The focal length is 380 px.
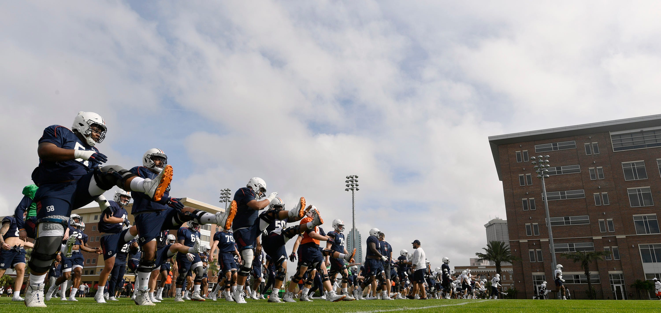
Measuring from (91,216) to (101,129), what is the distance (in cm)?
8726

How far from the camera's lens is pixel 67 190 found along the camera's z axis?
4.53 m

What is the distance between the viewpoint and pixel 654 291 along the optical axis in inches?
1742

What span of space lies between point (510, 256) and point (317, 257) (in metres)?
51.2

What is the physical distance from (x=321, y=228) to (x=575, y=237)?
172 feet

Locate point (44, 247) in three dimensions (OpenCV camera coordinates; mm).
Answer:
(-3207, 1017, 4289)

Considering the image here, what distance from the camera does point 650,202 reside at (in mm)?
49719

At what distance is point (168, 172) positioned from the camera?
4.07 meters

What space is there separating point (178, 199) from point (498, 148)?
60.5m

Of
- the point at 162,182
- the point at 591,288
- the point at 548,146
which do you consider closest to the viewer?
the point at 162,182

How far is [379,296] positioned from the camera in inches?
608

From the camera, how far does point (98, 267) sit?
75625 mm

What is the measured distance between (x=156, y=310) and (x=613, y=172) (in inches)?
2477

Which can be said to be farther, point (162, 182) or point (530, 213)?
point (530, 213)

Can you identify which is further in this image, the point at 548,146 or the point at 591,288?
the point at 548,146

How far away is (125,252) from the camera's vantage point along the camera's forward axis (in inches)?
372

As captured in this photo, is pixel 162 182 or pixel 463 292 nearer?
pixel 162 182

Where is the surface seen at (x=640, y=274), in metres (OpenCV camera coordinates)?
(37.85, 14.35, 46.59)

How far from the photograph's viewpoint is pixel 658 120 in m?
52.0

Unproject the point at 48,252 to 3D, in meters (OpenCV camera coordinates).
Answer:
(-3.20, 1.09, 4.34)

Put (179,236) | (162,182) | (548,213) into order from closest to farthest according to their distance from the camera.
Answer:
(162,182) → (179,236) → (548,213)

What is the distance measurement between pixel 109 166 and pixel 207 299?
8530mm

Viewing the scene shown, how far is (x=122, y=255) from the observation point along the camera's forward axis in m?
9.76
